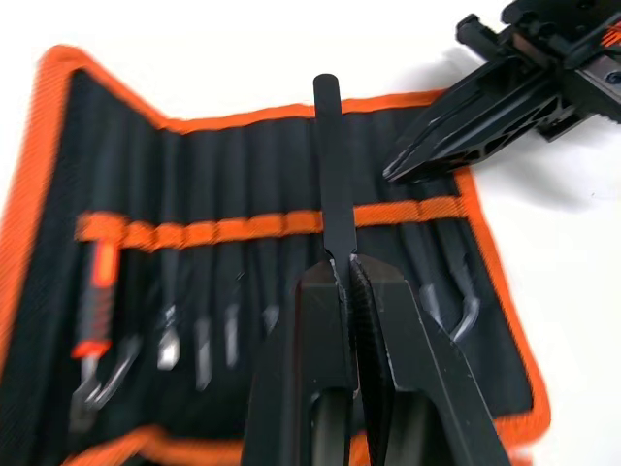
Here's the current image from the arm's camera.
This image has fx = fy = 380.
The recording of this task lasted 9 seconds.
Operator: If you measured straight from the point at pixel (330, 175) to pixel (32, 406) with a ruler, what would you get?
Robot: around 121 mm
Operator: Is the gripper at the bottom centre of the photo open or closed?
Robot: Closed on a slim black item
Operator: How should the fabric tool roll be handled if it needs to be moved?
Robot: Keep it level and support it from underneath so the tools don't slip out of their slots.
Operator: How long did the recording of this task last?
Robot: 9 seconds
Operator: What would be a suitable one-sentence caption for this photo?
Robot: A robot gripper holds a slim black item above an open black tool roll with orange trim.
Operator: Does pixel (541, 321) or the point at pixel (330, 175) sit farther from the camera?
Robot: pixel (541, 321)
